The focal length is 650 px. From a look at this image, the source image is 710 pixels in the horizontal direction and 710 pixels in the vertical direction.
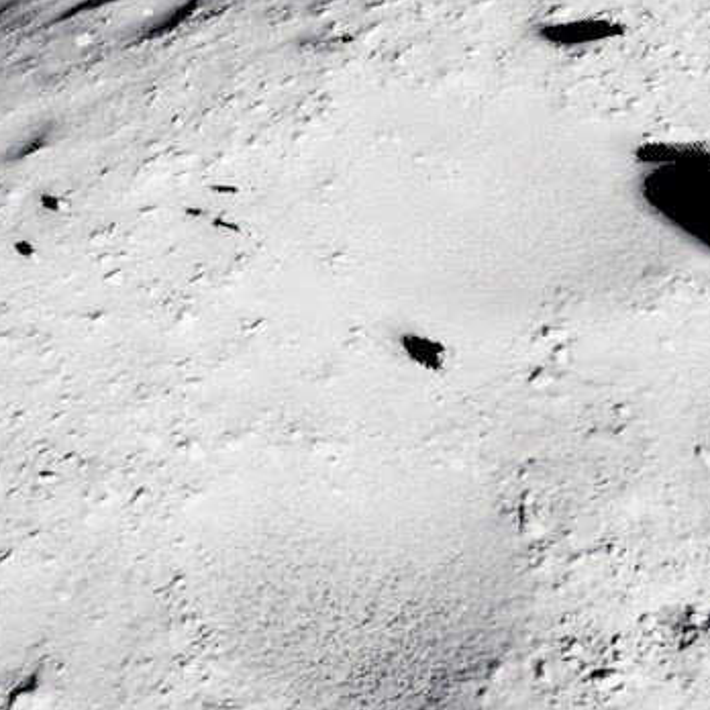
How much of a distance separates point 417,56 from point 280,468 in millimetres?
2216

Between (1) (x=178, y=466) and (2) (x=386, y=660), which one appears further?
(1) (x=178, y=466)

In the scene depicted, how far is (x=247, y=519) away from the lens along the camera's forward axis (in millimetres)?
1834

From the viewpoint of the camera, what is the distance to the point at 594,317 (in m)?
2.35

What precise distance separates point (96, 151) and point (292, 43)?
3.80ft

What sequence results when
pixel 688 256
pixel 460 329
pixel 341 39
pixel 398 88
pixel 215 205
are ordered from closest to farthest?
1. pixel 460 329
2. pixel 688 256
3. pixel 215 205
4. pixel 398 88
5. pixel 341 39

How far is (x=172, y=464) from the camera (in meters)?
1.97

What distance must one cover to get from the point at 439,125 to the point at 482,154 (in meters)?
0.26

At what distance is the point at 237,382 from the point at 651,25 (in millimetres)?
2481

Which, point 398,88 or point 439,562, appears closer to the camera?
point 439,562

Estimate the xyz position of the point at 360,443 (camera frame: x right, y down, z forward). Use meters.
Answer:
(0.01, 0.28, 2.01)

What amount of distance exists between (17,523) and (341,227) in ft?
5.37

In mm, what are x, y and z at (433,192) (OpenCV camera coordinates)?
(297, -630, 2769)

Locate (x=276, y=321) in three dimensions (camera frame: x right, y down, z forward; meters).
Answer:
(-0.30, -0.11, 2.40)

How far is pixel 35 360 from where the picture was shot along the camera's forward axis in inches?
90.8

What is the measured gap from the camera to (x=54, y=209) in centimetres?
292

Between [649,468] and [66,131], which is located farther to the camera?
[66,131]

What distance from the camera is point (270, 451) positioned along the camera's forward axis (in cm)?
200

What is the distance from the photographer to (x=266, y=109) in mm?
3166

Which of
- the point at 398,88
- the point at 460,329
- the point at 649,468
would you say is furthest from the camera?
the point at 398,88

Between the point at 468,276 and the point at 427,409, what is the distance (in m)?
0.64

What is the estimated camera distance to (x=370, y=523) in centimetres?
182

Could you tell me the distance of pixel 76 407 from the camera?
2.15 metres
